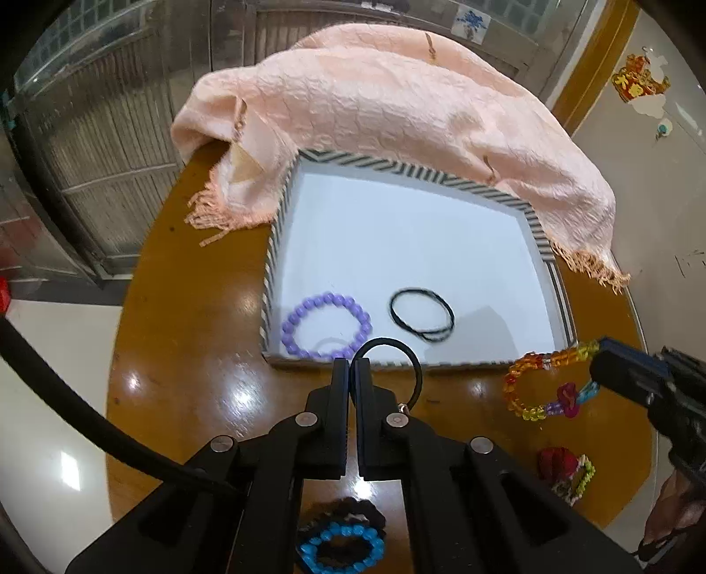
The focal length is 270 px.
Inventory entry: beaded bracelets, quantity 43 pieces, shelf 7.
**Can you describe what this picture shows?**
A black gripper holds a thin dark loop over a glossy brown table with a shallow white box, a pale pink fringed cloth and several bracelets and bands, while another gripper at the right holds a colourful beaded bracelet.

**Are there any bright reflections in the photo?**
Yes, there are bright spots of reflected light on the shiny tabletop and the floor.

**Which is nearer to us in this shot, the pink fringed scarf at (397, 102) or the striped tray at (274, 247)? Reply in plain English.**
The nearer one is the striped tray.

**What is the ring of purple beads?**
It looks like a beaded bracelet.

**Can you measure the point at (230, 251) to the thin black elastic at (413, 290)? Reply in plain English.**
Straight line: 18 cm.

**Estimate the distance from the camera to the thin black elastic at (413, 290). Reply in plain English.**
About 25 cm from the camera.

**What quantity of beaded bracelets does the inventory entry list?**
43 pieces

